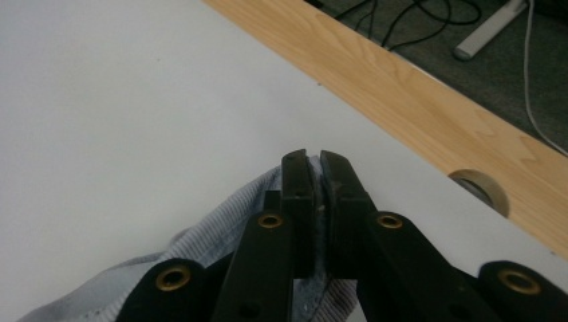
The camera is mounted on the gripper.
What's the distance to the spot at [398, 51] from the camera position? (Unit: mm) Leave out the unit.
1180
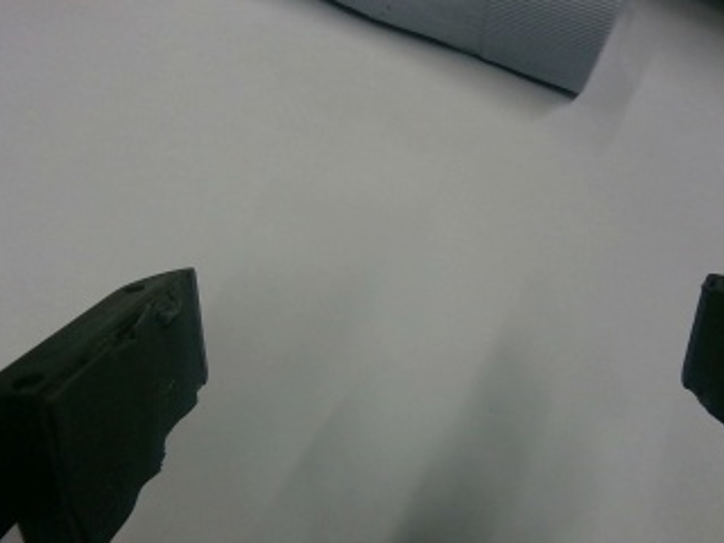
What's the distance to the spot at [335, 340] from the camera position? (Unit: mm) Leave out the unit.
153
